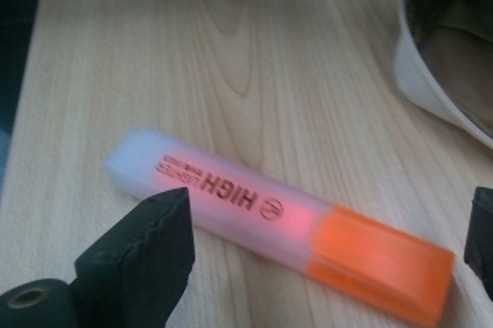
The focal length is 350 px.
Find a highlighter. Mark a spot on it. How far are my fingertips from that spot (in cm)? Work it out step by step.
Where the fingertips would meet: pixel (326, 205), depth: about 11.2 cm
Highlighter: pixel (380, 264), depth: about 9.9 cm
Forward = object depth - fingertip depth = 9.9 - 11.2 = -1.3 cm
Right of the fingertips: about 1.4 cm
Down from the fingertips: about 1.6 cm
Straight-line distance = sqrt(forward^2 + right^2 + down^2) = sqrt((-1.3)^2 + 1.4^2 + 1.6^2) = 2.5 cm
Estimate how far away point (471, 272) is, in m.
0.111
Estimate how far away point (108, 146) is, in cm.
13.9
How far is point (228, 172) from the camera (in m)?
0.115
